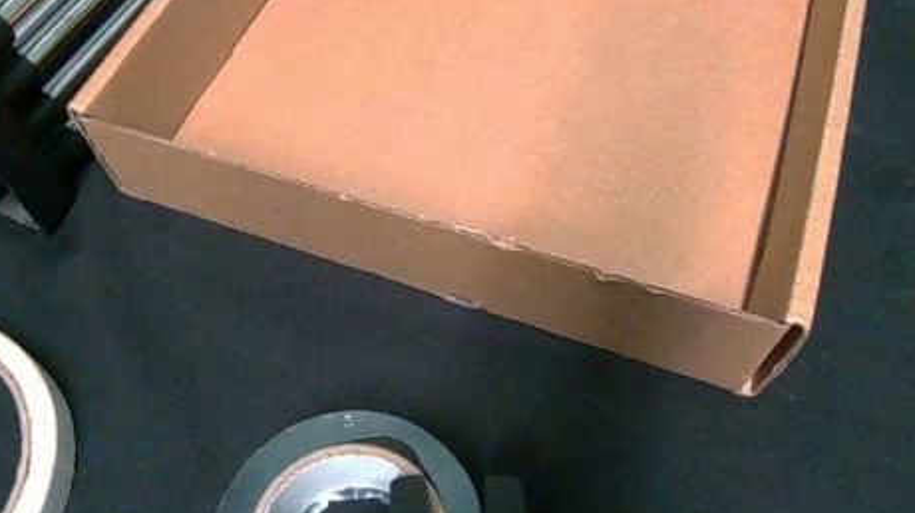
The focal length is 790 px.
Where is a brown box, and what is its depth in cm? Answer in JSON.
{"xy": [506, 52], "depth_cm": 27.3}
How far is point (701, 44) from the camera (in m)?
0.270
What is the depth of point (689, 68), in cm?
26.4
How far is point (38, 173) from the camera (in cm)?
23.0
